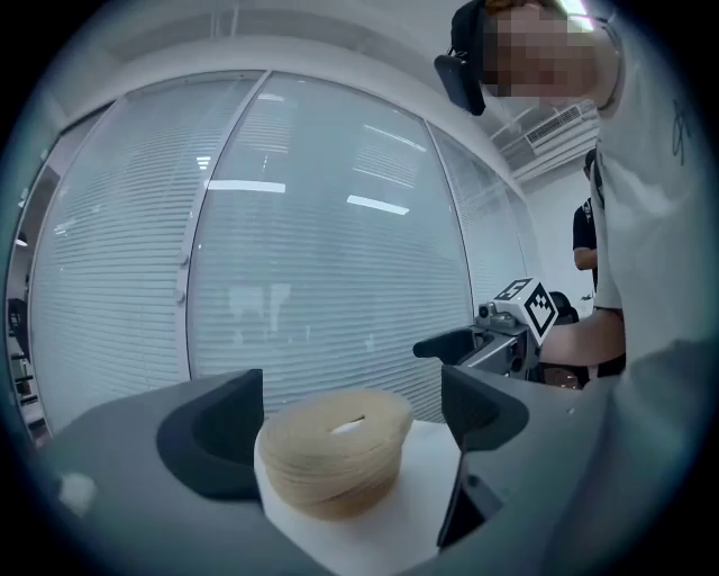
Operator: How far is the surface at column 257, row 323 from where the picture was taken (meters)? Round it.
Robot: The camera is 0.39 m from the surface at column 257, row 323.
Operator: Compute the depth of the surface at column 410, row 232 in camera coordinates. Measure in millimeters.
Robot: 621 mm from the camera.
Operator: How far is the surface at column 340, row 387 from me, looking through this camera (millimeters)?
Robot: Looks like 458 mm.
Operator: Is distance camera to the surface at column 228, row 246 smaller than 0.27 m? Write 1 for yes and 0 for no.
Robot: 0
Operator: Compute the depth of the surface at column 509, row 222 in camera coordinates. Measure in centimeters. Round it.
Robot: Roughly 113 cm from the viewpoint.
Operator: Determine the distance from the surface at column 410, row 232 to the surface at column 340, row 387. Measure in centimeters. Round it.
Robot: Around 59 cm, point to point.
